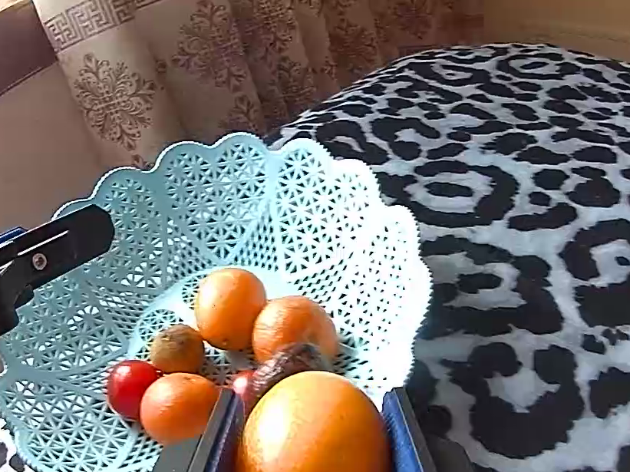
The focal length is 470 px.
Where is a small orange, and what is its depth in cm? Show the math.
Pixel: (229, 308)
Edges: (214, 346), (242, 269)
Apparent size = √((242 - 214)² + (346 - 269)²) = 82 px
Physical size ≈ 4.0 cm
Distance from the camera = focal length · physical size / apparent size = 470 · 4.0 / 82 = 22.9 cm
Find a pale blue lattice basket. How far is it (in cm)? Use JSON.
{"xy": [318, 204], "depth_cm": 26.4}
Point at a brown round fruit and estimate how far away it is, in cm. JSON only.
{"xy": [177, 348], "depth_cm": 22.0}
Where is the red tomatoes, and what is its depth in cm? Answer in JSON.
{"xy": [130, 385], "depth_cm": 21.0}
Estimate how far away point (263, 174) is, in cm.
27.7
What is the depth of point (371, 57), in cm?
100.7
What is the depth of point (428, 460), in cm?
8.4
